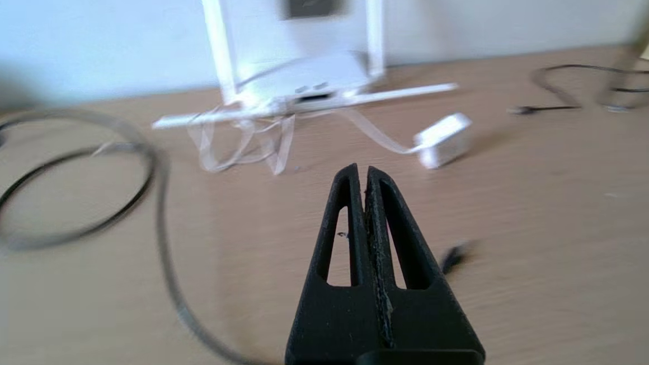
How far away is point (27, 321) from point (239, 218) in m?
0.205

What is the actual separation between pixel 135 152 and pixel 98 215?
11.3 centimetres

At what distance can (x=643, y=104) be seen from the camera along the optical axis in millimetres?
569

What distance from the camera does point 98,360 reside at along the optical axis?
29.6 centimetres

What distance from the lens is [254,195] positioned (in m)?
0.433

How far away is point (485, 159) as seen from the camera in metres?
0.472

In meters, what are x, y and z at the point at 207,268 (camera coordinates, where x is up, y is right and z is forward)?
(-0.085, -0.115, 0.357)

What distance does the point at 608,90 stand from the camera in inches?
23.68

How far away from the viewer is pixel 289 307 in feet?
1.065

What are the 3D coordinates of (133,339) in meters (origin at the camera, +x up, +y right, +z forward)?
(-0.133, -0.162, 0.307)

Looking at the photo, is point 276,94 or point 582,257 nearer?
point 582,257

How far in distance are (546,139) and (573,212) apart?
0.457 feet

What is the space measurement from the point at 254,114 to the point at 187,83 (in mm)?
169

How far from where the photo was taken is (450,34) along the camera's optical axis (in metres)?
0.643

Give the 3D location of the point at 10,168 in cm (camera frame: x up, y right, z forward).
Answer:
(1.7, -40.3, 47.4)

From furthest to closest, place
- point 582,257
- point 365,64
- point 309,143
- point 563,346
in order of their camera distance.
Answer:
1. point 365,64
2. point 309,143
3. point 582,257
4. point 563,346

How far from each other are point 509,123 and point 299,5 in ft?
1.203

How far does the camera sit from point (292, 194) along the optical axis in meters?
0.433

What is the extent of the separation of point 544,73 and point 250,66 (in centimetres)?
51.8

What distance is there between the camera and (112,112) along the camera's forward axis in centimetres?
56.8

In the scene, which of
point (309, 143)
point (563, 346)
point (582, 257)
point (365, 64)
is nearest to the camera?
point (563, 346)

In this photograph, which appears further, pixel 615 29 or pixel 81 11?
pixel 615 29

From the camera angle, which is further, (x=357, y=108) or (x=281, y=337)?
(x=357, y=108)
